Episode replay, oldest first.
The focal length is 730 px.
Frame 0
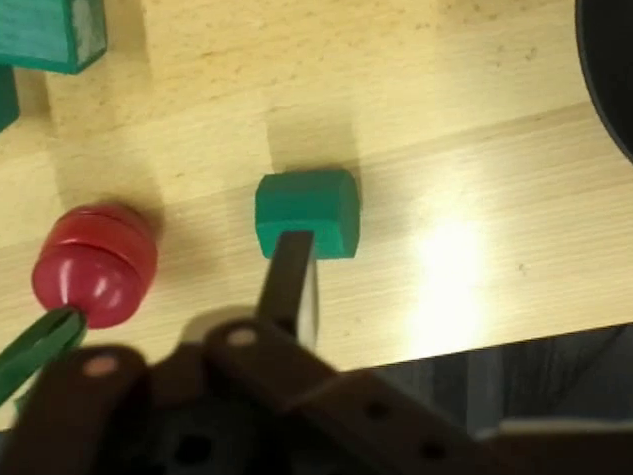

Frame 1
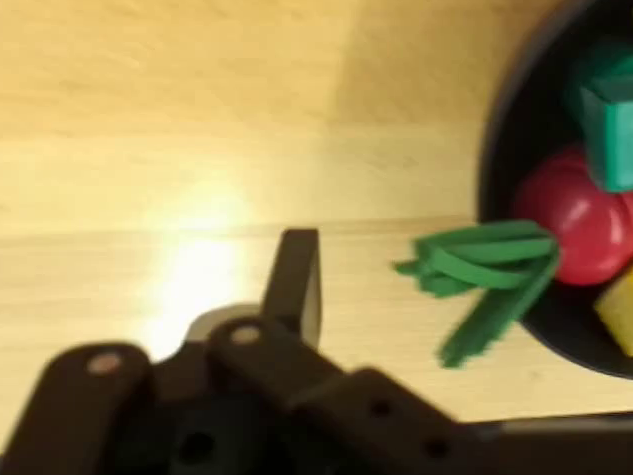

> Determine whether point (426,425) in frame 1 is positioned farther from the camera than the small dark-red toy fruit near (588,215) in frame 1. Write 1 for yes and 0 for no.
0
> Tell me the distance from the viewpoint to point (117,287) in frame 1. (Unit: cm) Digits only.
33.6
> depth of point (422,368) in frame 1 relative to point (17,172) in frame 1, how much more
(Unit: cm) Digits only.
5.2
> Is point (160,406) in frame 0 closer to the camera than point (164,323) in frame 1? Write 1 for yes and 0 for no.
1
